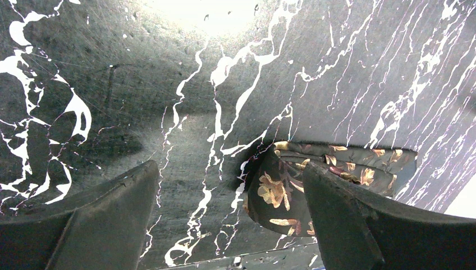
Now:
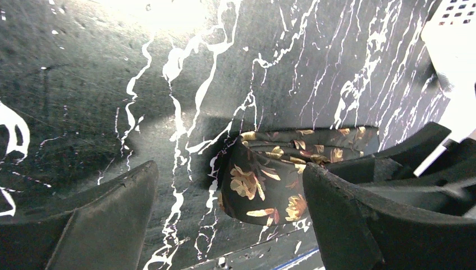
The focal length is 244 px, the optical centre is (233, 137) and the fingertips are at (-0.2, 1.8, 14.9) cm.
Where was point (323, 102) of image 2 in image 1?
[360, 120]
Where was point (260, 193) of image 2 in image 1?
[285, 203]
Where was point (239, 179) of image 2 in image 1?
[267, 187]
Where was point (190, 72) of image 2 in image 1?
[234, 80]
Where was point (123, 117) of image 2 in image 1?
[170, 115]
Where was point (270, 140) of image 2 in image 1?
[302, 152]
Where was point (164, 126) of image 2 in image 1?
[204, 127]
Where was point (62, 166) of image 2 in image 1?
[113, 152]
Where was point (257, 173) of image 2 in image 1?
[285, 184]
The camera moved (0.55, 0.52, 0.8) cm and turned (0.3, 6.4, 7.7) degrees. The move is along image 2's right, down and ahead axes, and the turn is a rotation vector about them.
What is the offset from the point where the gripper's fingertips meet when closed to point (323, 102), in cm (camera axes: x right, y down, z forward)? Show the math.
Same point in image 1: (360, 120)
Lens distortion: small
Without the rotation = (360, 120) rotated by (-0.3, -6.4, -7.7) degrees = (324, 108)
Parallax in y = 108 - 102 = 6 px, too small to triangulate
Estimated depth ~ 26.7 cm
Right of the camera = (x - centre x) * depth / focal length = (323 - 233) * 26.7 / 244 = 9.8 cm
Down from the camera = (y - centre y) * depth / focal length = (102 - 137) * 26.7 / 244 = -3.8 cm
Offset = (right, down, depth) - fingertips = (9.8, -3.8, 26.7) - (-0.2, 1.8, 14.9) = (10.0, -5.6, 11.8) cm
Between the fingers? no
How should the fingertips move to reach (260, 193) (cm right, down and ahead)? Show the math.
Same point in image 1: (285, 203)
Lens distortion: small
Without the rotation = (285, 203) rotated by (-0.3, -6.4, -7.7) degrees = (265, 197)
Parallax in x = 265 - 260 = 5 px, too small to triangulate
Estimated depth ~ 17.9 cm
Right of the camera = (x - centre x) * depth / focal length = (260 - 233) * 17.9 / 244 = 2.0 cm
Down from the camera = (y - centre y) * depth / focal length = (193 - 137) * 17.9 / 244 = 4.1 cm
Offset = (right, down, depth) - fingertips = (2.0, 4.1, 17.9) - (-0.2, 1.8, 14.9) = (2.2, 2.3, 3.0) cm
Between the fingers? no
